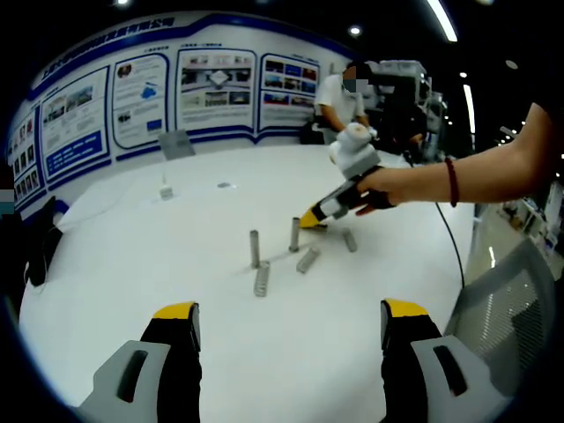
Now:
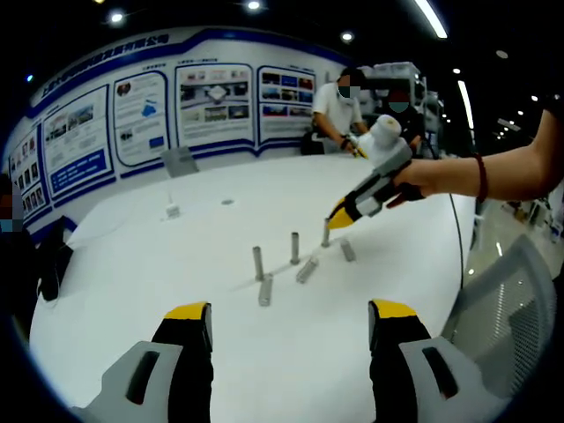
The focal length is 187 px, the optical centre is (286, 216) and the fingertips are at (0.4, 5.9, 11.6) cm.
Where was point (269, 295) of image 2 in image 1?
[265, 284]
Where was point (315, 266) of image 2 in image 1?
[316, 255]
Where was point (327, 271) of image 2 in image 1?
[328, 262]
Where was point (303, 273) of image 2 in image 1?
[304, 262]
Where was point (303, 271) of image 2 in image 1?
[304, 260]
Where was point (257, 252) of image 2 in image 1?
[254, 237]
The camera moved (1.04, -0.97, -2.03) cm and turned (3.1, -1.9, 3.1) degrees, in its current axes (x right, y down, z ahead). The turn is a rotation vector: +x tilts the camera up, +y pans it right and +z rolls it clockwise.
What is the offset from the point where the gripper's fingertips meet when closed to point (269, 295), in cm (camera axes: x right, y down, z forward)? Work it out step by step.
Match in image 1: (265, 284)
Lens distortion: small
Without the rotation = (265, 284) rotated by (-3.1, 1.9, -3.1) degrees = (275, 296)
Disparity in x = 275 - 269 = 6 px, too small to triangulate
Depth by eye: about 24.8 cm
Right of the camera: about -2.5 cm
Down from the camera: about 11.3 cm
From the fingertips = (right, down, depth) - fingertips = (-2.5, 11.3, 24.8) - (0.4, 5.9, 11.6) = (-2.9, 5.4, 13.2) cm
Would the fingertips close on that exact spot? no
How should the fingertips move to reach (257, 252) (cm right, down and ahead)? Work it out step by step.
Match in image 1: (254, 237)
Lens distortion: small
Without the rotation = (254, 237) rotated by (-3.1, 1.9, -3.1) degrees = (262, 249)
Disparity in x = 262 - 257 = 5 px, too small to triangulate
Depth by eye: about 25.7 cm
Right of the camera: about -4.1 cm
Down from the camera: about 5.1 cm
From the fingertips = (right, down, depth) - fingertips = (-4.1, 5.1, 25.7) - (0.4, 5.9, 11.6) = (-4.5, -0.8, 14.1) cm
Would the fingertips close on that exact spot? no
